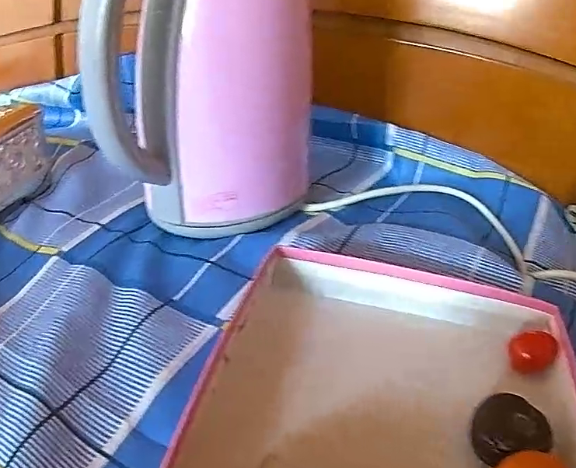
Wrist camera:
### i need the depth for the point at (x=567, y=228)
41.5cm

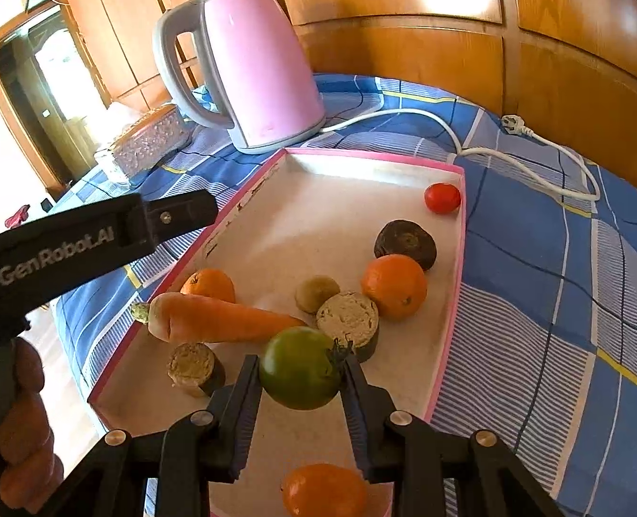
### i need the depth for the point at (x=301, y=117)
34.9cm

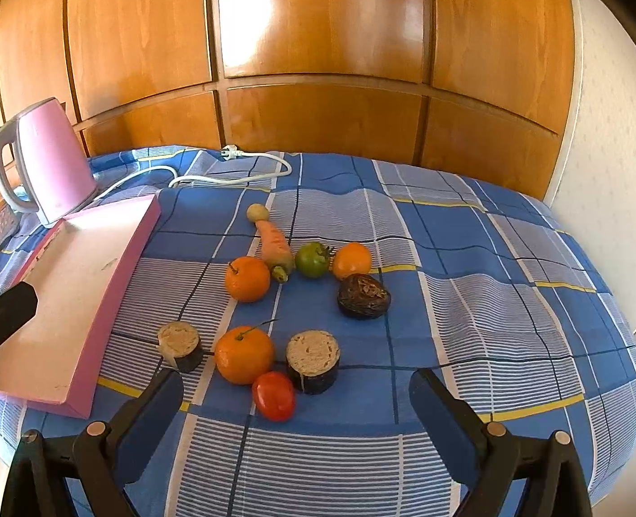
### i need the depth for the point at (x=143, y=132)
46.6cm

